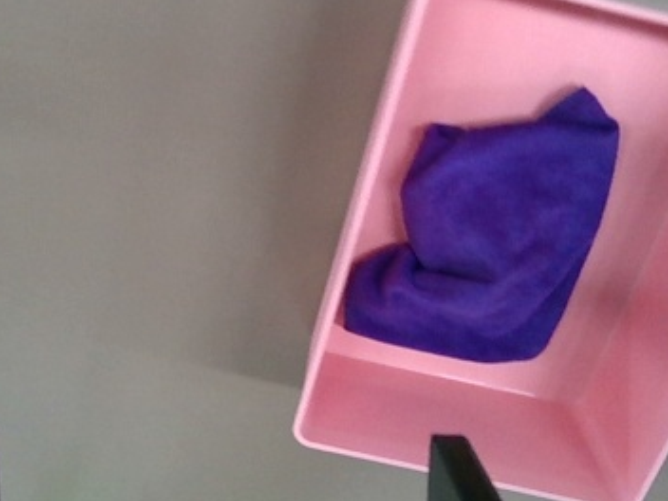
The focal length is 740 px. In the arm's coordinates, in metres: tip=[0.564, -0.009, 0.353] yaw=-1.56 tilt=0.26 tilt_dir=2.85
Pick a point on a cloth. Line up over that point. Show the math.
Cloth: pixel (501, 198)
Where the gripper would land: (288, 78)
Gap right in the picture ≈ 0.144 m
Gap up in the picture ≈ -0.075 m
Picture right, in the arm's axes = (cos(yaw), sin(yaw)) = (cos(-1.56), sin(-1.56)) = (0.011, -1.000)
Picture up, in the arm's axes = (-sin(yaw), cos(yaw)) = (1.000, 0.011)
Move = gap right × picture right + gap up × picture up = 0.144 × (0.011, -1.000) + (-0.075) × (1.000, 0.011) = (-0.073, -0.145) m
New position = tip + move = (0.564, -0.009) + (-0.073, -0.145) = (0.491, -0.154) m
Length of the move = √((-0.073)² + (-0.145)²) = 0.162 m
Lined up to begin with (within 0.02 m)? 0.162 ≥ 0.02, so no
